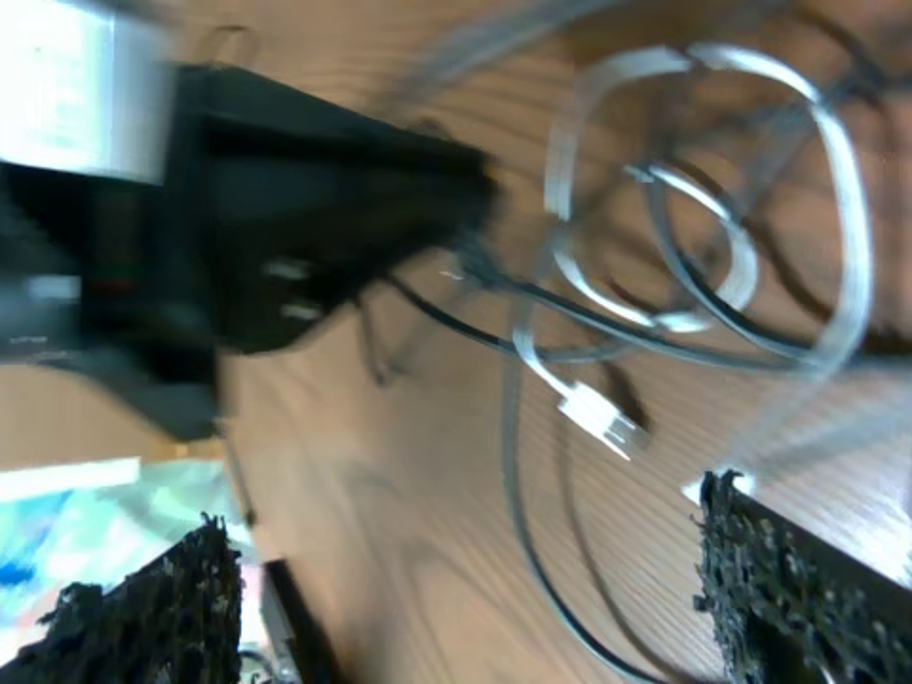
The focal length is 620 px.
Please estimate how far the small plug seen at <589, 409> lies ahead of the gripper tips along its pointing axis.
~124mm.
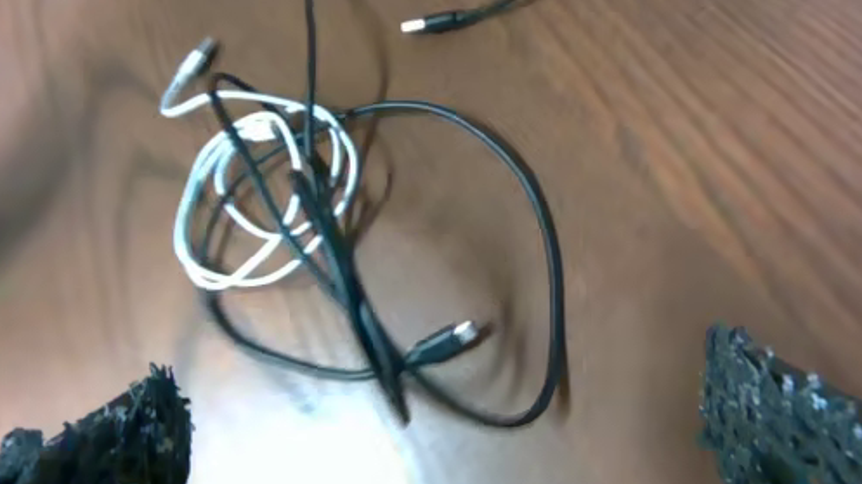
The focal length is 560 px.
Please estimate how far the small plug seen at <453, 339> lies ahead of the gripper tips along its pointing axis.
~131mm.
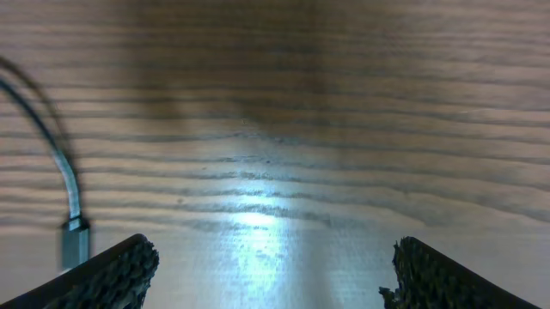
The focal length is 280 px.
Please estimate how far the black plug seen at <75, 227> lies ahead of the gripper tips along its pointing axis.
~52mm.
